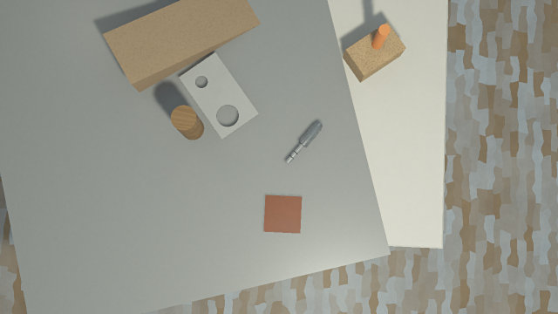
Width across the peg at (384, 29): 1.3 cm
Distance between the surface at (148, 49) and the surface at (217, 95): 10.0 cm
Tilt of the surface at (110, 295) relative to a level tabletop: 0°
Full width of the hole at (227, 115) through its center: 2.8 cm
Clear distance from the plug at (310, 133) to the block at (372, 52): 7.3 cm
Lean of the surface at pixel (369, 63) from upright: 90°
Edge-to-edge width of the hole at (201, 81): 1.6 cm
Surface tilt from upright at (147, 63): 74°
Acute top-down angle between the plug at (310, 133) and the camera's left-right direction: 50°
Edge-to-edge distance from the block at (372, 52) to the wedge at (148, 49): 11.2 cm
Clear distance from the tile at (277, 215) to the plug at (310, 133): 3.9 cm
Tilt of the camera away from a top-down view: 6°
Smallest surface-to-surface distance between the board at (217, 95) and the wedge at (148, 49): 0.5 cm
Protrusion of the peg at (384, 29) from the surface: 6.1 cm
